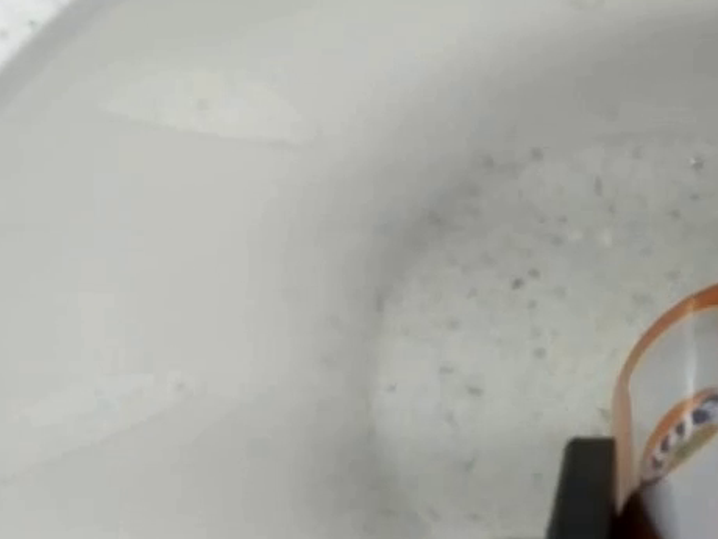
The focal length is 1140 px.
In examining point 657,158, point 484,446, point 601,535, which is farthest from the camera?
point 484,446

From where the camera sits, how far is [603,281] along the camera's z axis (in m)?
0.209

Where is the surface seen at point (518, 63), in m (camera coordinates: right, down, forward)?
(0.027, -0.034, 0.192)

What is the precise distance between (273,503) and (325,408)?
0.021m

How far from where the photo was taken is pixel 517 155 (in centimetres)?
20.4

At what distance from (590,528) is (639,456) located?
1.08 inches

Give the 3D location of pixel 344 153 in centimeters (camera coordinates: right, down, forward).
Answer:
(-0.2, -1.9, 20.1)

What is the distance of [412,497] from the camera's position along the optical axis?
23.0 cm

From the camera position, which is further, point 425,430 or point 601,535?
point 425,430

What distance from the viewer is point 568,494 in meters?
0.147

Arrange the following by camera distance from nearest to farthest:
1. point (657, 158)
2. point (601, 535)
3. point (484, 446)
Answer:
point (601, 535) → point (657, 158) → point (484, 446)

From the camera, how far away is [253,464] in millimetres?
222

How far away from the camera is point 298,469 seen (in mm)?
227

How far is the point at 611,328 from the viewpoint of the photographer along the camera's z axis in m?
0.211

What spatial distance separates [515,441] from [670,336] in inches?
1.92

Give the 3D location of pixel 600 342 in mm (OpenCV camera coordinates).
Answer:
(45, 14, 212)

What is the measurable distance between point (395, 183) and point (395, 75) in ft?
0.074

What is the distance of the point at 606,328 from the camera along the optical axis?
21.1 cm

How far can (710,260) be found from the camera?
0.665 feet

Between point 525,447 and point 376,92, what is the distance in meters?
0.075

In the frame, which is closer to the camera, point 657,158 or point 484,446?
point 657,158

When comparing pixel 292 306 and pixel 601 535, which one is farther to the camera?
pixel 292 306

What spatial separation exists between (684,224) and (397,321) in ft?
0.187
